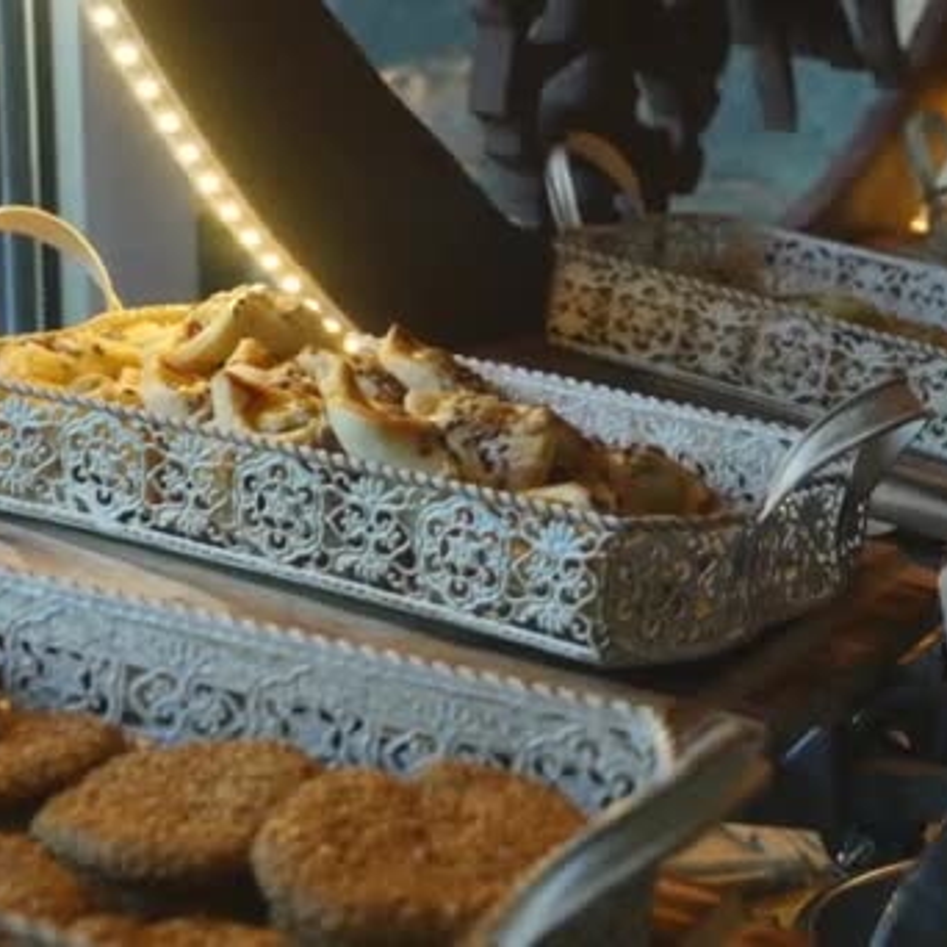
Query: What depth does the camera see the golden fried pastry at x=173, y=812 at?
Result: Maybe 1.10 metres.
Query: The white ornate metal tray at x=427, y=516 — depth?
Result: The depth is 1.34 metres.
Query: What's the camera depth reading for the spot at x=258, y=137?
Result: The depth is 1.70 metres.
